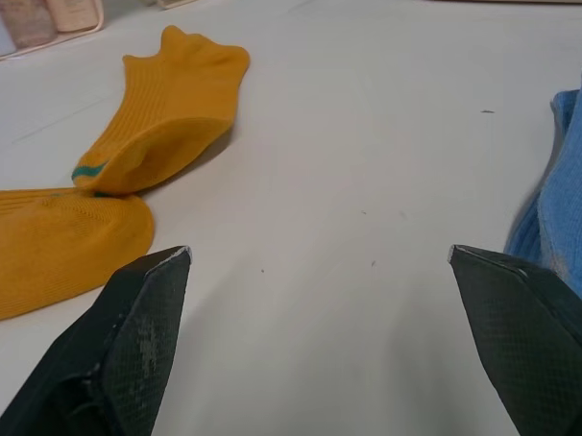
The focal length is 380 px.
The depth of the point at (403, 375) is 12 centimetres.
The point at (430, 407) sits 11 centimetres from the camera.
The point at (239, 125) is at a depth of 23 centimetres.
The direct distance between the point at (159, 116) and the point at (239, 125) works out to 5 centimetres.
